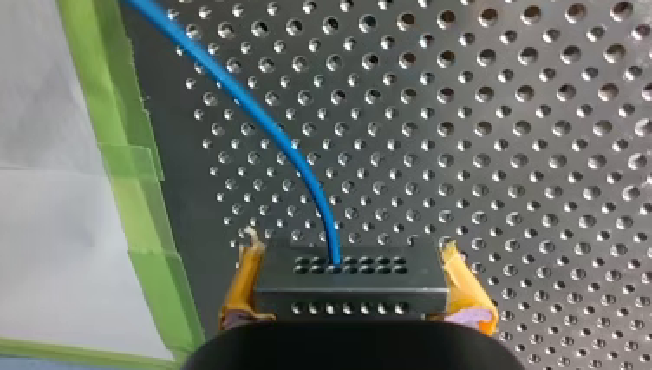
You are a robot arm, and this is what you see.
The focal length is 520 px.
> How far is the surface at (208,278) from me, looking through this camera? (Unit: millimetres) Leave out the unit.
405
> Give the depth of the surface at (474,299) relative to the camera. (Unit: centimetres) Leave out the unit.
11.3
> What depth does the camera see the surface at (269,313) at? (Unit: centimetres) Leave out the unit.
11.4
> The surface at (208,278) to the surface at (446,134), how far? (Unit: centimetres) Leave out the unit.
21.7
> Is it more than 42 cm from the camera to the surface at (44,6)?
no
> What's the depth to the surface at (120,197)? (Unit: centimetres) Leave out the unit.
38.2
